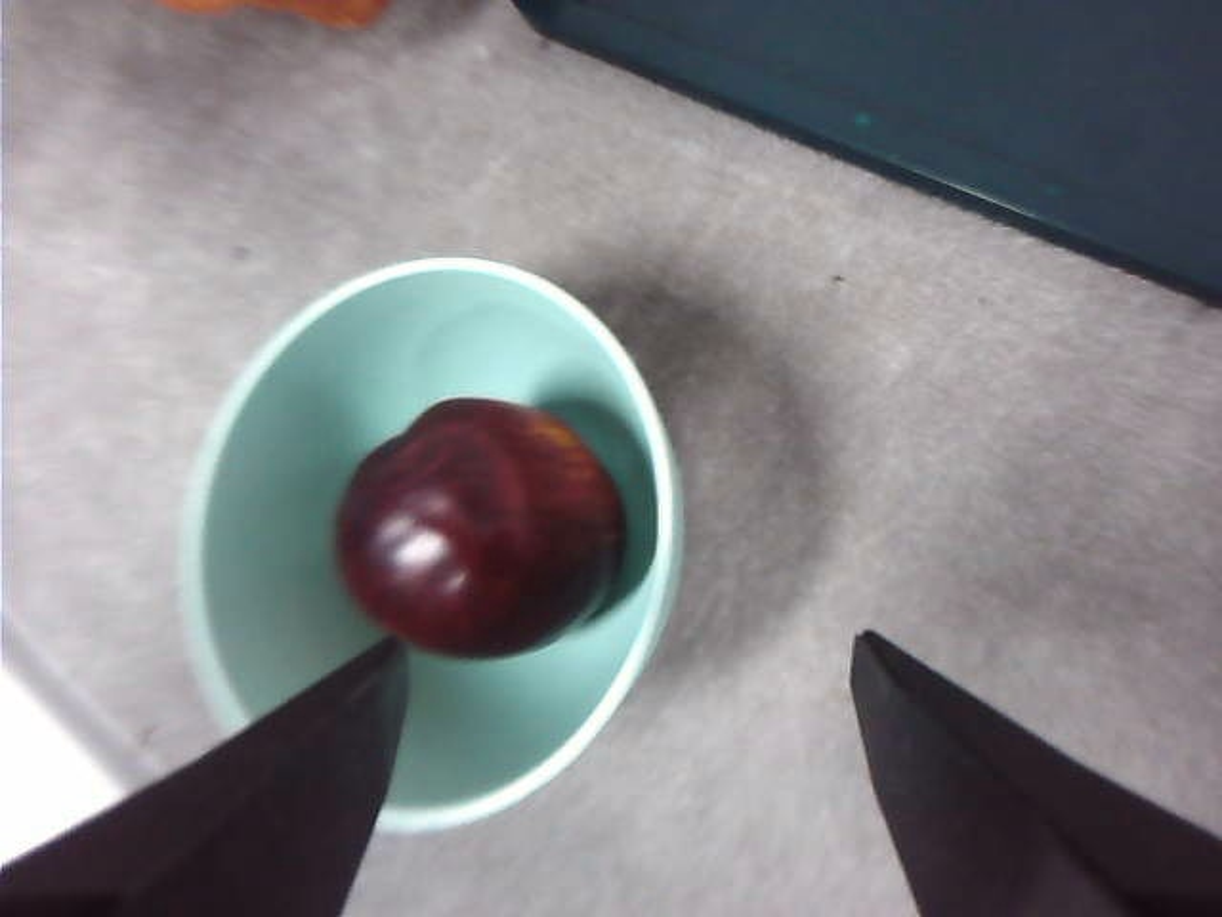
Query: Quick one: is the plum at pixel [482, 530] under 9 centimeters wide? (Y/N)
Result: Y
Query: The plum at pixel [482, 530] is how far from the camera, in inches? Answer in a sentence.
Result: From where the picture was taken, the plum at pixel [482, 530] is about 7 inches away.
